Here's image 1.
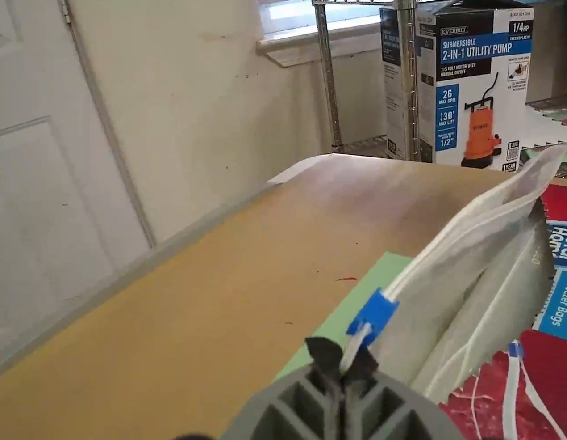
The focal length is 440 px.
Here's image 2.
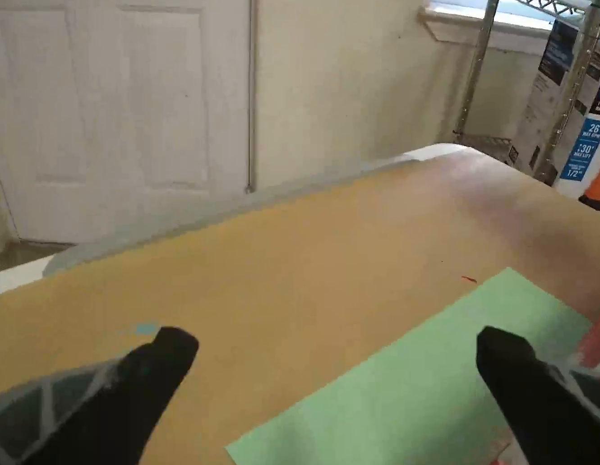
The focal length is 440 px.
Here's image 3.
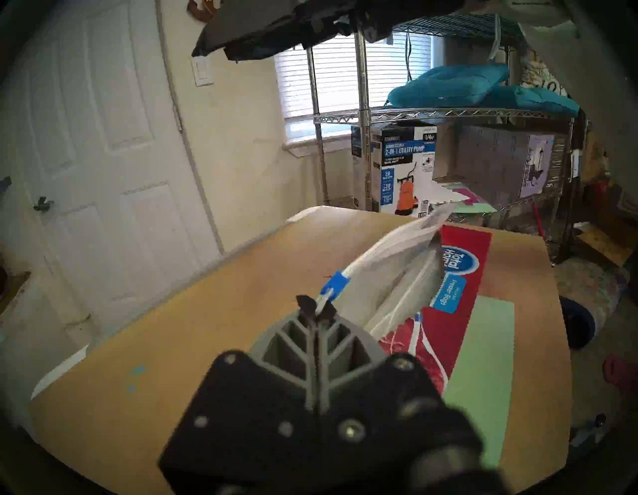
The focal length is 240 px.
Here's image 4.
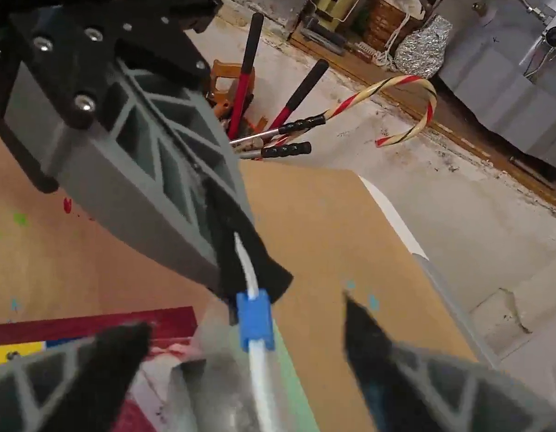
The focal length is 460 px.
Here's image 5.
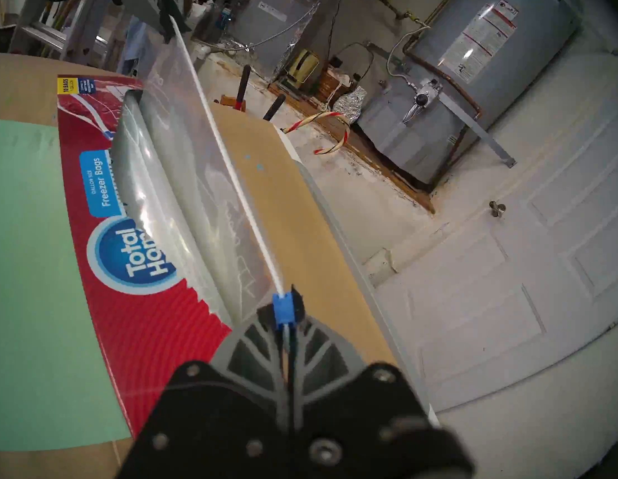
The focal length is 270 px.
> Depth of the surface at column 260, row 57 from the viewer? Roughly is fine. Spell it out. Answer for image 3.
Nineteen centimetres
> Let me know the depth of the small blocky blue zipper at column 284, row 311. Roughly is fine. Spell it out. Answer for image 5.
Ten centimetres
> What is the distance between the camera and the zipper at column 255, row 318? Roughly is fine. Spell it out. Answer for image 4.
Eleven centimetres
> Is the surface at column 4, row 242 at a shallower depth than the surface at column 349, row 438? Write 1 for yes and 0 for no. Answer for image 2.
0
